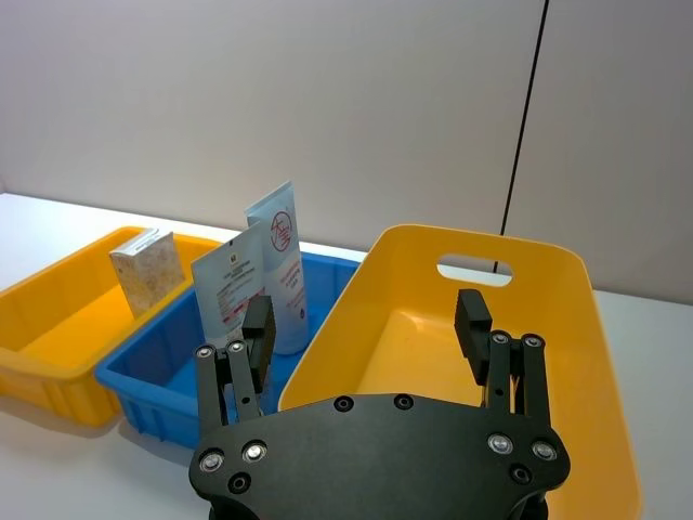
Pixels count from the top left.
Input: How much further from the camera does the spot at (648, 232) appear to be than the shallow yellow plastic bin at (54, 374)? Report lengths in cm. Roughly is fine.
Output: 19 cm.
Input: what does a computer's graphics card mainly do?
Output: renders images for the display
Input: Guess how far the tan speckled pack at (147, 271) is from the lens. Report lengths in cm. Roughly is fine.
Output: 45 cm.
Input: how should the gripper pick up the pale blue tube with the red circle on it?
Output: grip it gently so the soft tube doesn't get squeezed and leak.
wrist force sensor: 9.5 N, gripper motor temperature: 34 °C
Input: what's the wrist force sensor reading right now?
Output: 9.5 N
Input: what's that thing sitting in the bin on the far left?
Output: a small speckled box
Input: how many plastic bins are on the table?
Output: there are three plastic bins.
